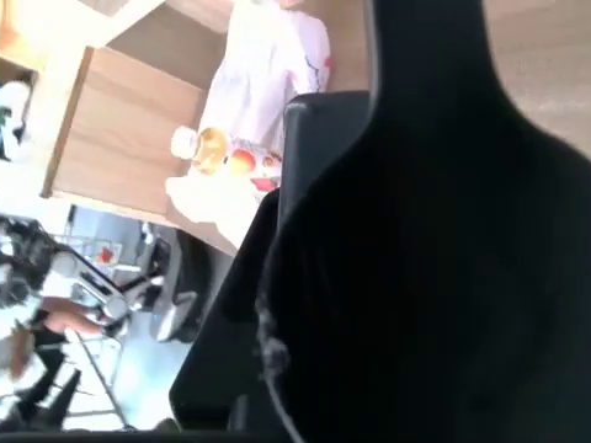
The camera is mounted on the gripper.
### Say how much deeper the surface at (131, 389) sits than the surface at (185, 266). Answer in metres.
About 0.7 metres.

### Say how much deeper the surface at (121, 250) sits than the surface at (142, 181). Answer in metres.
About 2.3 metres.

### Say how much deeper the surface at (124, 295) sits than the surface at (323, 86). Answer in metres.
About 1.5 metres.

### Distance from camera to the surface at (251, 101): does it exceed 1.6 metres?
No.

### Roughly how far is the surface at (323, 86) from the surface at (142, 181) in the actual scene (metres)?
About 0.6 metres.

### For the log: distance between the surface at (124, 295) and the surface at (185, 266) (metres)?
About 0.4 metres.

